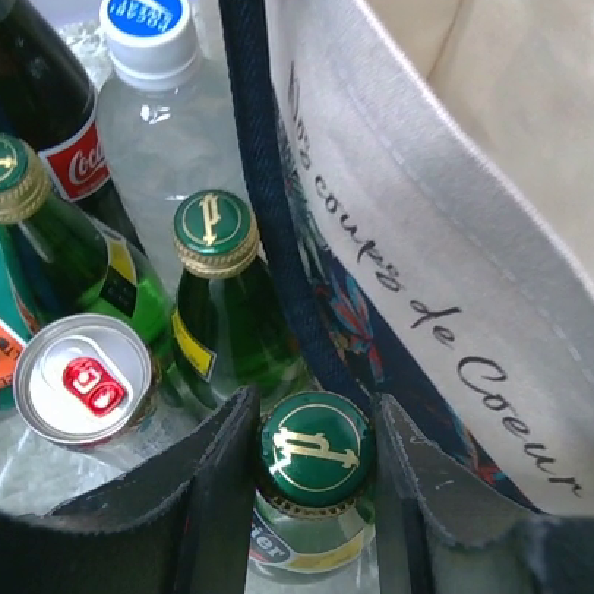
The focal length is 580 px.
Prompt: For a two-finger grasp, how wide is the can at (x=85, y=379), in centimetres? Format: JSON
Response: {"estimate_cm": 5.1}

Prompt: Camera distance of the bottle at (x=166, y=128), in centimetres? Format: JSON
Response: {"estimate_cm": 21.7}

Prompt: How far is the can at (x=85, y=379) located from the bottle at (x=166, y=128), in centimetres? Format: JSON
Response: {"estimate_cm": 10.1}

